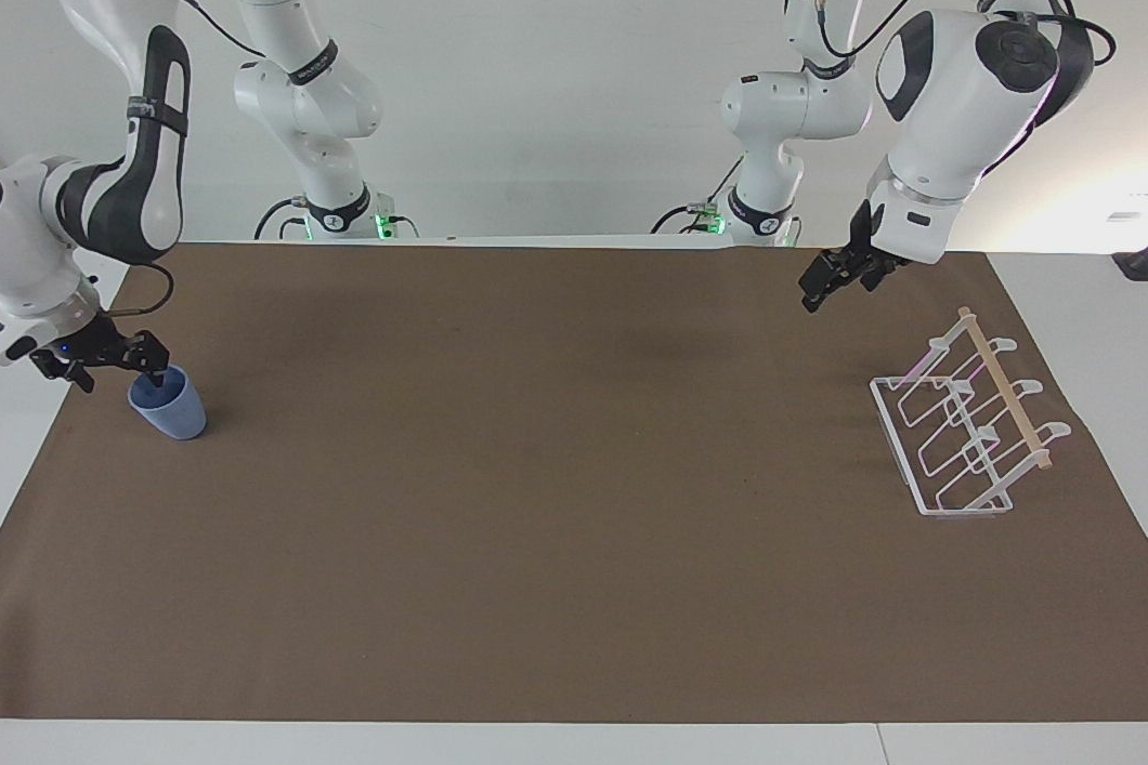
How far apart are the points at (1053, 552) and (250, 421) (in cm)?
116.7
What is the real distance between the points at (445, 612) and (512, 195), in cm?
135.5
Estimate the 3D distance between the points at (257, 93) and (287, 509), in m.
0.68
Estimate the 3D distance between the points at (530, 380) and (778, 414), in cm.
39.1
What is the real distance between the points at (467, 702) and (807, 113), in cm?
103.3
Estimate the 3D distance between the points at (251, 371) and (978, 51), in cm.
100.9
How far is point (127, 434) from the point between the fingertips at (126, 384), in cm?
10.6
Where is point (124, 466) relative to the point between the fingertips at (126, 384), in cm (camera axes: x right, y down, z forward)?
-2.4, 12.0, 3.4
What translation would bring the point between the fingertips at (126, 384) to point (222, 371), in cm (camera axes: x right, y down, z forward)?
6.9, -1.9, 13.7
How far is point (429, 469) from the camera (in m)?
0.97
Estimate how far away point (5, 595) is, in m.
0.86
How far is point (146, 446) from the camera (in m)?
0.99
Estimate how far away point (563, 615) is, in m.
0.86
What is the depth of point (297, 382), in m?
1.06
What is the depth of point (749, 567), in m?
0.90
